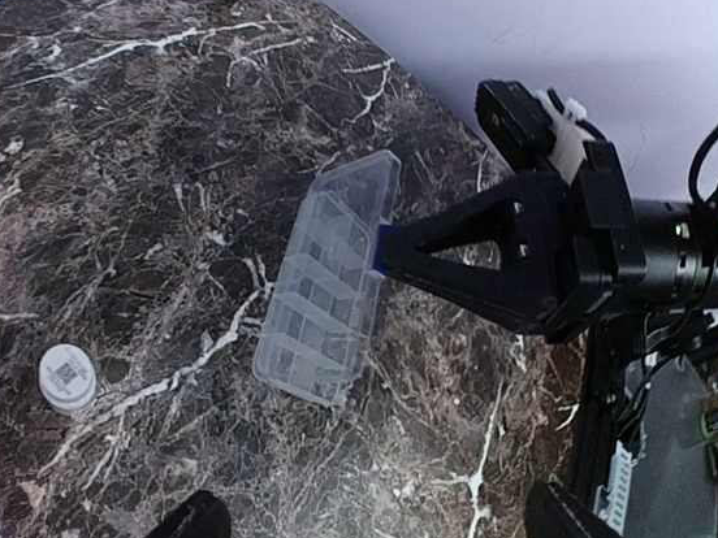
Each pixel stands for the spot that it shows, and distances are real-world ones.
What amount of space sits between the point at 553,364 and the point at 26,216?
1.580ft

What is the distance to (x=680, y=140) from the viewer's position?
0.50 meters

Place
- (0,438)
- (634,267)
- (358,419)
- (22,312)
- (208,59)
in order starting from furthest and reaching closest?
(208,59) → (358,419) → (22,312) → (0,438) → (634,267)

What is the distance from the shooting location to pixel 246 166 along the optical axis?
33.6 centimetres

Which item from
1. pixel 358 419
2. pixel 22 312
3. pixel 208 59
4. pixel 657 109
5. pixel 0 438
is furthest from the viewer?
pixel 657 109

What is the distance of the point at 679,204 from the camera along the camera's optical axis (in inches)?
7.01

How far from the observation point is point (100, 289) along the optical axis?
0.24m

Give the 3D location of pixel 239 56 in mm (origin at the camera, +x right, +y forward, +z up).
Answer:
(-117, 393, 207)

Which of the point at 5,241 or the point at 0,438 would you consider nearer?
the point at 0,438

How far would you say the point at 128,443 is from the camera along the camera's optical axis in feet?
0.68

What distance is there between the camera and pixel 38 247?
0.730ft

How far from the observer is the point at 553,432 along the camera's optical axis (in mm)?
387

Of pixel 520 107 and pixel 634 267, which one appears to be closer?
pixel 634 267

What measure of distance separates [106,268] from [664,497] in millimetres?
680

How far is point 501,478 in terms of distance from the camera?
12.93 inches

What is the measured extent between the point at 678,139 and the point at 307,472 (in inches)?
24.55

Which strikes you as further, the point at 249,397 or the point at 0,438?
the point at 249,397

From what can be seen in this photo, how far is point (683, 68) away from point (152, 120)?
620 millimetres

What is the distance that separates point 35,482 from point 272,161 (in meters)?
0.29

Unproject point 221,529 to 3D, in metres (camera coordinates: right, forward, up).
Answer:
(-0.032, 0.087, -0.059)

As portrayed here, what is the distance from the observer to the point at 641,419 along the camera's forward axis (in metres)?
0.48

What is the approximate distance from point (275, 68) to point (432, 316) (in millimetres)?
284

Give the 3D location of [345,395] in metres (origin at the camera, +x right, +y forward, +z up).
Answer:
(-0.009, 0.293, -0.085)
